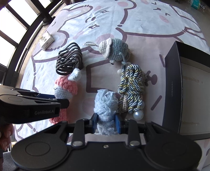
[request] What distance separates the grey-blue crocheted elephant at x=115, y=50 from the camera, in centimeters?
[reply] Close to 18 centimetres.
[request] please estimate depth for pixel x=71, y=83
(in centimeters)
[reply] 19 centimetres.
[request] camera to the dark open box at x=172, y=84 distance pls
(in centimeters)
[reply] About 15 centimetres.
